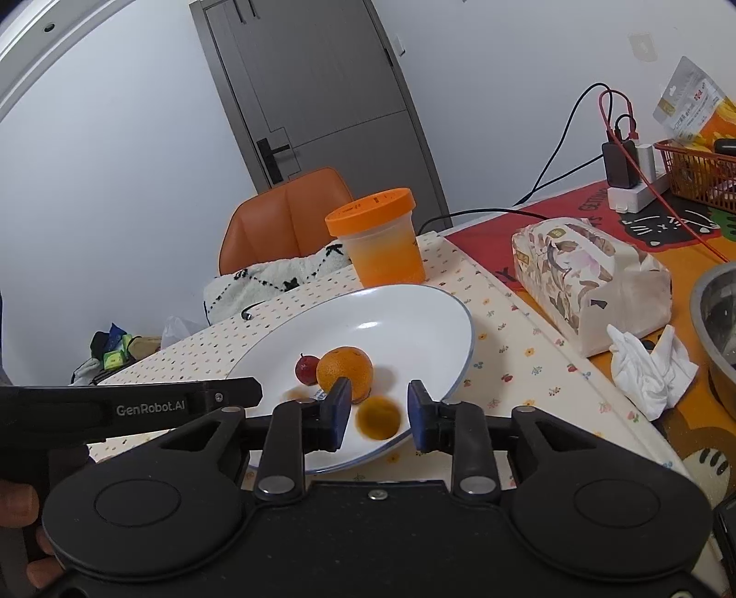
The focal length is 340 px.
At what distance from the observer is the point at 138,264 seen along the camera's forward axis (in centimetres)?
149.9

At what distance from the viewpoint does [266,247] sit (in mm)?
938

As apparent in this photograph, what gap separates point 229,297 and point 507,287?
0.742m

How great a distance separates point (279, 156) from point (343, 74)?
0.511 m

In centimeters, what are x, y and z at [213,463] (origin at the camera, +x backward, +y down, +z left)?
(-6.0, 3.3, 3.4)

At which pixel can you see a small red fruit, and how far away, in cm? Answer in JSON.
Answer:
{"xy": [306, 368], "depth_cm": 27.1}

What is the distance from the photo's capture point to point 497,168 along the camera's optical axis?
3.594 ft

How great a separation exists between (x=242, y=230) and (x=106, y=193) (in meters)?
1.155

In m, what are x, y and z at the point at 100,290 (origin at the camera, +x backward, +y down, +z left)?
(-1.481, -0.080, 1.569)

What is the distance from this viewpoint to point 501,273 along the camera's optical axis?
0.348 meters

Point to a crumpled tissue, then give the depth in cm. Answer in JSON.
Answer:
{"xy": [649, 364], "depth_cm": 13.2}

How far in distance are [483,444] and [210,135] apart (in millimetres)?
1756

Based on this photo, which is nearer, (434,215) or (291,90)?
(291,90)

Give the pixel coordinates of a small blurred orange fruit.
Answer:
(378,417)

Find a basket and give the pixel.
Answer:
(699, 170)

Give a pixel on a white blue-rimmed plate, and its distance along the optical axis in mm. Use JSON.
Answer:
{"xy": [391, 313], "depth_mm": 299}

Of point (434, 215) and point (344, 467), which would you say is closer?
point (344, 467)

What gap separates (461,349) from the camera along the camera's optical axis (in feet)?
0.692

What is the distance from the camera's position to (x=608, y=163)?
36.5cm

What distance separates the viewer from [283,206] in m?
0.925

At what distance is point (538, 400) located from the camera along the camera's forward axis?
0.600 feet

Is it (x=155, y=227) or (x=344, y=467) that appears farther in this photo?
(x=155, y=227)
